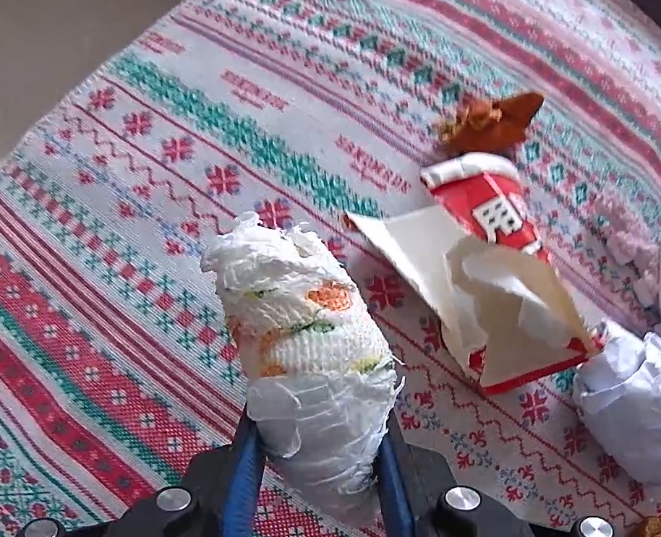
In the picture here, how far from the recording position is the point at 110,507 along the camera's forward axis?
14.0 cm

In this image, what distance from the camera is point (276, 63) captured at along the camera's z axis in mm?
214

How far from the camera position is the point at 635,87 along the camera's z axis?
24.2 cm

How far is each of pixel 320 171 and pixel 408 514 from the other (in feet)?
0.501

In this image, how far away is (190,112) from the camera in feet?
0.656

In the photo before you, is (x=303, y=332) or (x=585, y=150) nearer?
(x=303, y=332)

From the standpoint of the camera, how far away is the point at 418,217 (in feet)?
0.627

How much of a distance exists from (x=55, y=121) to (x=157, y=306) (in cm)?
11.9

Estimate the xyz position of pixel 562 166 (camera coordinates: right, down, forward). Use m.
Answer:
(0.126, -0.058, 0.216)

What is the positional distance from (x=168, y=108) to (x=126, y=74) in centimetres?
3.7

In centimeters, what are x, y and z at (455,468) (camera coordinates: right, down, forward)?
(5.1, 7.9, 16.1)

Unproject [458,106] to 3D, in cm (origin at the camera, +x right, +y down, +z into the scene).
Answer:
(6.8, -8.7, 21.9)

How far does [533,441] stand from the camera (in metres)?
0.167

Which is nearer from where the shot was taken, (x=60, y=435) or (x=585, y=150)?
(x=60, y=435)

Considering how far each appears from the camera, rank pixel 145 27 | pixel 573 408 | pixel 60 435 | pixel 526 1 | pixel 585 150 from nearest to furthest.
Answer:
pixel 60 435 → pixel 573 408 → pixel 585 150 → pixel 526 1 → pixel 145 27

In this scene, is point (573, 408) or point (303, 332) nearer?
point (303, 332)

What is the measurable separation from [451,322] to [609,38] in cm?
28.6

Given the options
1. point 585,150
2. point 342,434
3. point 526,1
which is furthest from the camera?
point 526,1

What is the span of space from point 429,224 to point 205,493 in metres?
0.147

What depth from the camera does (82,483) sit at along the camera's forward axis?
0.463 feet

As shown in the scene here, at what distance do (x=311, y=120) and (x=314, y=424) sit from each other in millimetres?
152

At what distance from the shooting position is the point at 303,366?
0.317 ft

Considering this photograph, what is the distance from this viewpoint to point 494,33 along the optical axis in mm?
242
